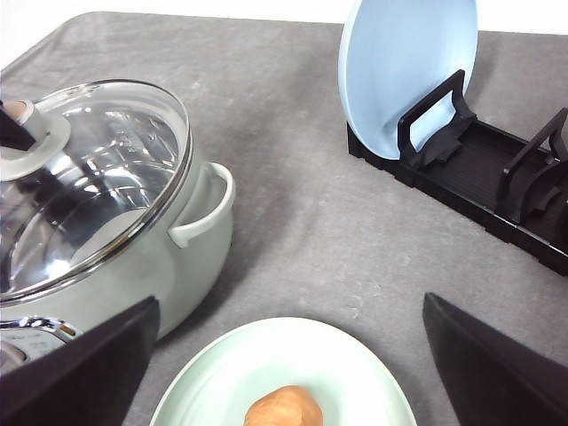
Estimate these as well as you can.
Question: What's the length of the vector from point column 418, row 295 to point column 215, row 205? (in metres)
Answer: Just about 0.200 metres.

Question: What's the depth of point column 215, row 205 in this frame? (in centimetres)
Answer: Roughly 34.4 centimetres.

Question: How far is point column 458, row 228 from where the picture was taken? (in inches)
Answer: About 15.9 inches.

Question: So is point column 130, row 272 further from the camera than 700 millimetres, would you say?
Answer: no

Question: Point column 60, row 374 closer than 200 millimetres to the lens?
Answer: yes

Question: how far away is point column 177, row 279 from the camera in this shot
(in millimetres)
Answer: 325 millimetres, roughly.

